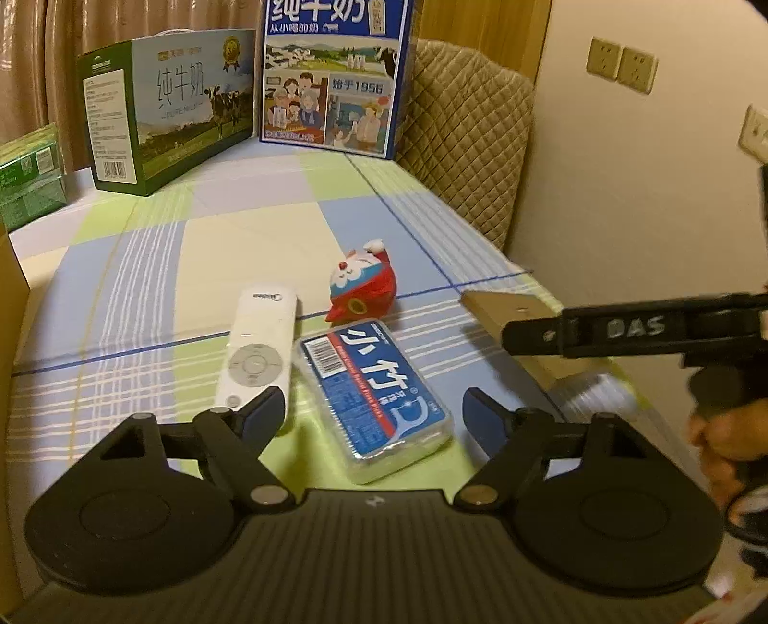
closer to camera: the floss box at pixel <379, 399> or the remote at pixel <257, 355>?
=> The floss box.
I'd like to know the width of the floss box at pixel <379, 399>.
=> About 54 millimetres, judging by the image.
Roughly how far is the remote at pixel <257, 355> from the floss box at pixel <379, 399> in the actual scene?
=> approx 79 millimetres
